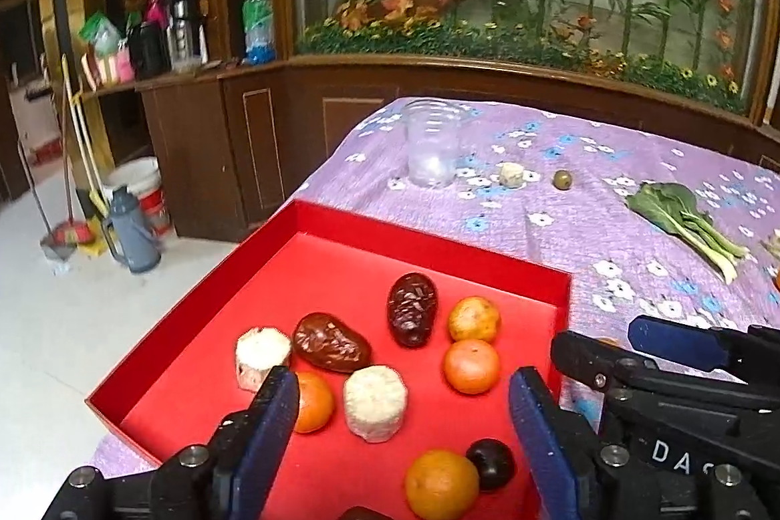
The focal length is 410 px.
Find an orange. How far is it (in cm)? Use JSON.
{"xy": [441, 482], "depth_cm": 16.4}
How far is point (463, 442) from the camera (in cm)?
21.1
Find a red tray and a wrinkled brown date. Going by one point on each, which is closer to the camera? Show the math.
Red tray: pixel (326, 259), depth ≈ 32.8 cm
Wrinkled brown date: pixel (412, 299), depth ≈ 26.3 cm
Comparison: 26.3 < 32.8
Answer: wrinkled brown date
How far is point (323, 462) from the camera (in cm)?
19.6
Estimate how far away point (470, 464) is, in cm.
17.3
